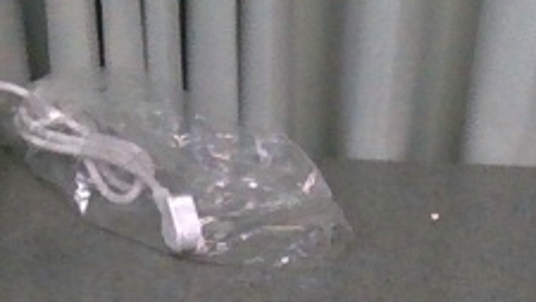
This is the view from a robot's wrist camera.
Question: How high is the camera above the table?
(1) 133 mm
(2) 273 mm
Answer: 2

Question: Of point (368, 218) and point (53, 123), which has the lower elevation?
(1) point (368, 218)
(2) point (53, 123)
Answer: 1

